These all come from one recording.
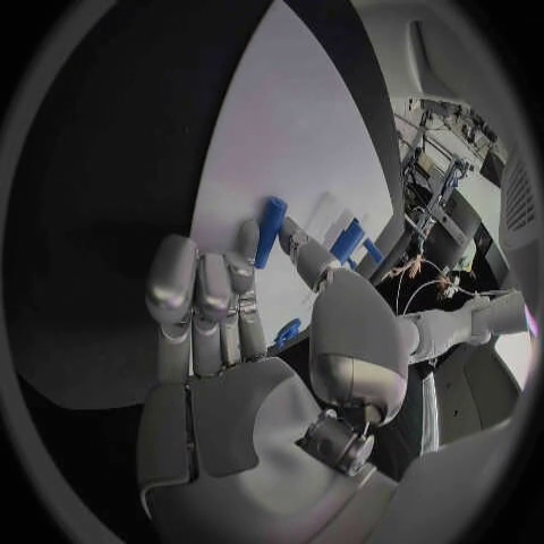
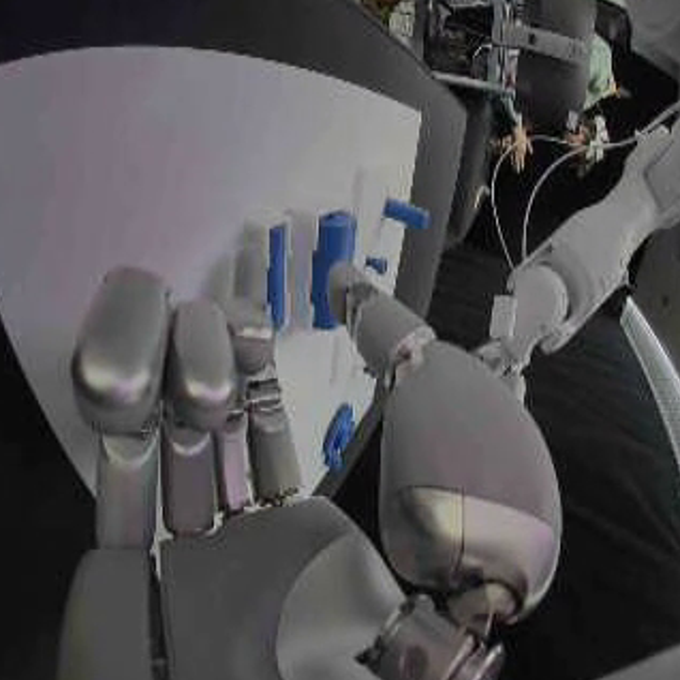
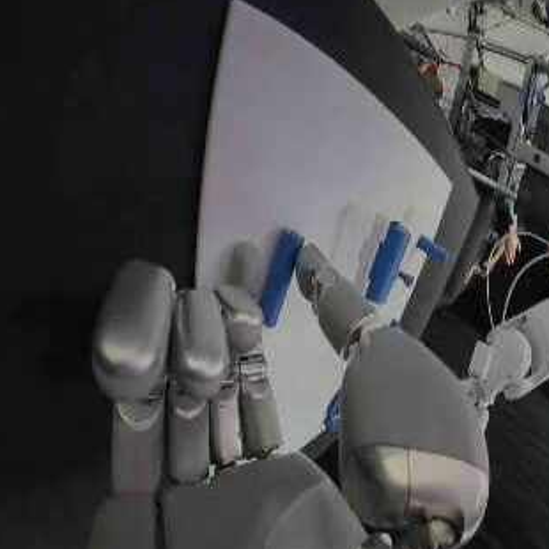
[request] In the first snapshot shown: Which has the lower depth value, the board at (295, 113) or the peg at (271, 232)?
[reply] The board
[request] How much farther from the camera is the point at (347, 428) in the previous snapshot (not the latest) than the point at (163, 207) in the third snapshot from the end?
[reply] 0.300 m
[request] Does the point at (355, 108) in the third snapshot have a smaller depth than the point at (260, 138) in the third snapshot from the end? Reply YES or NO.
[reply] NO
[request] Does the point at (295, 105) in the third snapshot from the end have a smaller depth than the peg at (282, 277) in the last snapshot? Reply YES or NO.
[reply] YES
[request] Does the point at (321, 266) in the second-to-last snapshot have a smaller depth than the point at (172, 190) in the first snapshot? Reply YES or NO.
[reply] NO
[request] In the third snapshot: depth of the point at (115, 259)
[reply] 0.101 m
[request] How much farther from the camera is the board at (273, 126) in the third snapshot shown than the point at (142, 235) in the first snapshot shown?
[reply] 0.034 m
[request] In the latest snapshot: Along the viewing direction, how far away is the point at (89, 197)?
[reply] 0.084 m
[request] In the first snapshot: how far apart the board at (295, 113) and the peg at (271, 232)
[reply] 0.076 m
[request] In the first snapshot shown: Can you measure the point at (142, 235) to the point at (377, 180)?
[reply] 0.274 m
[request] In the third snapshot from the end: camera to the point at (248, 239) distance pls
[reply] 0.119 m
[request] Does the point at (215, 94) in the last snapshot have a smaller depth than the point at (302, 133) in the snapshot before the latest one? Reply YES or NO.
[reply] YES
